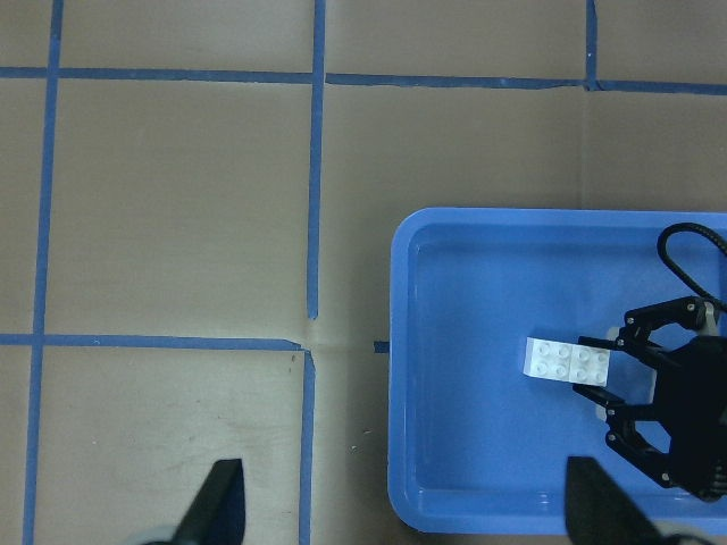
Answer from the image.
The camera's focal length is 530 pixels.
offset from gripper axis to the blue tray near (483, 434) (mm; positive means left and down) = [-87, 115]
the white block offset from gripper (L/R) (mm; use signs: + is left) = -141
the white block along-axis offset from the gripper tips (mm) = 281
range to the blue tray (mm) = 459
